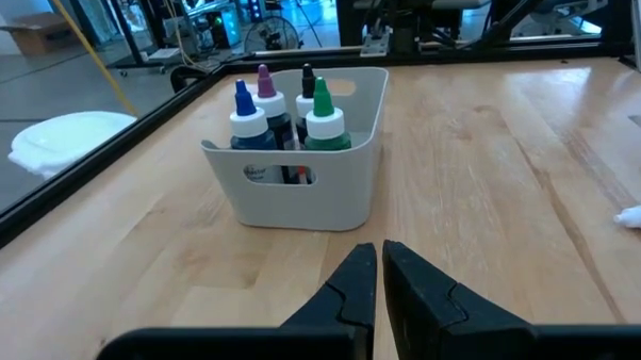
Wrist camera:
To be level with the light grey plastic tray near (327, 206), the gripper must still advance 0.154 meters.
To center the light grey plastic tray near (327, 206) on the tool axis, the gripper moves 0.023 meters to the left and 0.049 meters down.
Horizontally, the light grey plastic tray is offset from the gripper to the left.
